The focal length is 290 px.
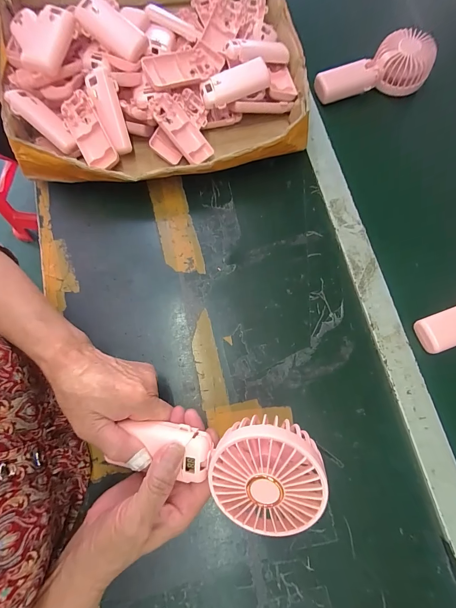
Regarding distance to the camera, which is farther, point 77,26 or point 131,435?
point 77,26

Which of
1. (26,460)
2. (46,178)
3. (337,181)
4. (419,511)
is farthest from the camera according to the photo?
(337,181)

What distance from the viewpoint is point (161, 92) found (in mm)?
416

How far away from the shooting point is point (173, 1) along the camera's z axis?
0.573 metres

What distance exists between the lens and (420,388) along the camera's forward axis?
1.151 feet

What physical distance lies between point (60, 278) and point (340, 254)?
0.375 meters

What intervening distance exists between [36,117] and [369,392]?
547 millimetres

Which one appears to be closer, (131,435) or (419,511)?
(131,435)

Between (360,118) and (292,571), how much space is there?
0.671 meters

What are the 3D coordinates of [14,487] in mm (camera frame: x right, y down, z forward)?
(-157, 135, 203)

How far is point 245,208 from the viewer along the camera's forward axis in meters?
0.437

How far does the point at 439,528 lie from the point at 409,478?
5.7 cm

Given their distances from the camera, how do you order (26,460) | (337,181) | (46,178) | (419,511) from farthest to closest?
1. (337,181)
2. (46,178)
3. (419,511)
4. (26,460)

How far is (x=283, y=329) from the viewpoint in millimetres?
376

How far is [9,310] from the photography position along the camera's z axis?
25.0 centimetres

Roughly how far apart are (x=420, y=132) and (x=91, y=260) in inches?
23.55

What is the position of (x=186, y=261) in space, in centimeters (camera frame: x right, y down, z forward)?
(-5.6, -5.5, 40.2)

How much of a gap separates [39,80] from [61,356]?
15.42 inches

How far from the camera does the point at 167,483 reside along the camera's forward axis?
8.19 inches

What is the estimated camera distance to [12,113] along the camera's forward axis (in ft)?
1.277

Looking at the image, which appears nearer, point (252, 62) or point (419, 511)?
point (419, 511)

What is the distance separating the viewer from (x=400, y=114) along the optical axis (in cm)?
54.5

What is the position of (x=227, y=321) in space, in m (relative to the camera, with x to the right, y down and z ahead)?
(-0.001, 0.025, 0.375)
